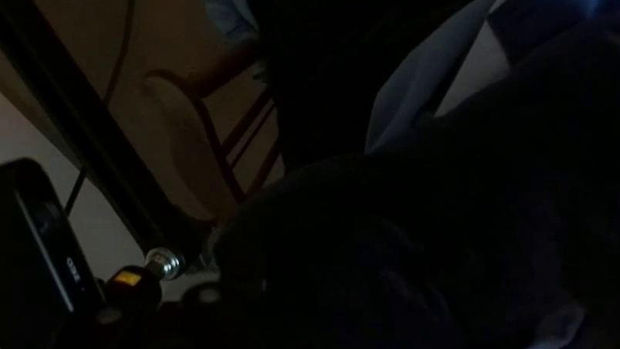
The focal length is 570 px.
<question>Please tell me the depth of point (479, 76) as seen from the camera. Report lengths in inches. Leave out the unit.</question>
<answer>18.1</answer>
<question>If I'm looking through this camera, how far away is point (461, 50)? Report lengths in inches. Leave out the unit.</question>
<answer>18.9</answer>
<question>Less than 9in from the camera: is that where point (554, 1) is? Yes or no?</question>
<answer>no</answer>
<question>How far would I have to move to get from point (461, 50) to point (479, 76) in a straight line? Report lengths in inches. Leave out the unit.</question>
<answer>1.3</answer>
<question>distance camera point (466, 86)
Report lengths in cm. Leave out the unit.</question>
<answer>46.8</answer>
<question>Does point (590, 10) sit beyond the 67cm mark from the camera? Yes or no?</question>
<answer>no</answer>
